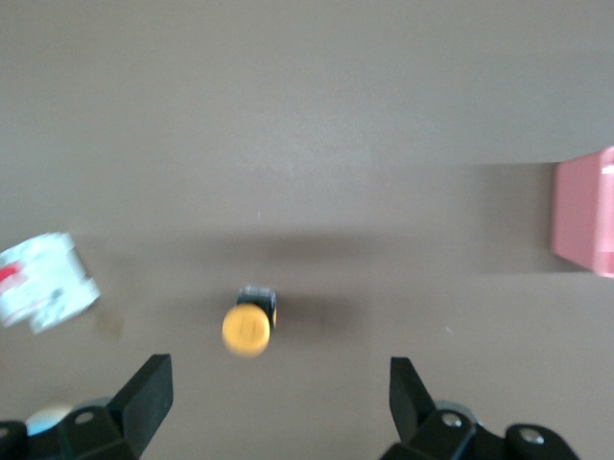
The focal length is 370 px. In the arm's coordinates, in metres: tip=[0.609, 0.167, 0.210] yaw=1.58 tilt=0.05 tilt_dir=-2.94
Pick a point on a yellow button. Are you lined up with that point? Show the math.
Yellow button: pixel (246, 328)
Spot straight below the gripper: (298, 275)
Offset right in the picture ≈ -0.041 m
Offset up in the picture ≈ -0.029 m
Picture right, in the arm's axes = (cos(yaw), sin(yaw)) = (cos(1.58), sin(1.58)) = (-0.009, 1.000)
Picture up, in the arm's axes = (-sin(yaw), cos(yaw)) = (-1.000, -0.009)
Move = offset right × picture right + offset up × picture up = -0.041 × (-0.009, 1.000) + (-0.029) × (-1.000, -0.009) = (0.029, -0.041) m
Target = tip + move = (0.609, 0.167) + (0.029, -0.041) = (0.638, 0.126) m
Distance to move = √(0.029² + (-0.041)²) = 0.050 m
Lined up (within 0.02 m)? 0.050 ≥ 0.02, so no
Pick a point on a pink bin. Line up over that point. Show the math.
Pink bin: pixel (582, 213)
Spot straight below the gripper: (298, 275)
Offset right in the picture ≈ 0.256 m
Offset up in the picture ≈ 0.062 m
Picture right, in the arm's axes = (cos(yaw), sin(yaw)) = (cos(1.58), sin(1.58)) = (-0.009, 1.000)
Picture up, in the arm's axes = (-sin(yaw), cos(yaw)) = (-1.000, -0.009)
Move = offset right × picture right + offset up × picture up = 0.256 × (-0.009, 1.000) + 0.062 × (-1.000, -0.009) = (-0.064, 0.255) m
Target = tip + move = (0.609, 0.167) + (-0.064, 0.255) = (0.545, 0.422) m
Distance to move = √((-0.064)² + 0.255²) = 0.263 m
Already lined up (within 0.02 m)? 0.263 ≥ 0.02, so no
